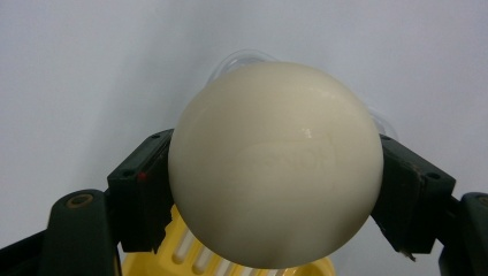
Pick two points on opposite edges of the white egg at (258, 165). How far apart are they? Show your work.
Actual span: about 6.8 cm
Edge pixels: (169, 165), (382, 165)
Span in pixels = 382 - 169 = 213 px
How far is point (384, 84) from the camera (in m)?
0.178
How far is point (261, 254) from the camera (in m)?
0.078
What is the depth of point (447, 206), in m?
0.069
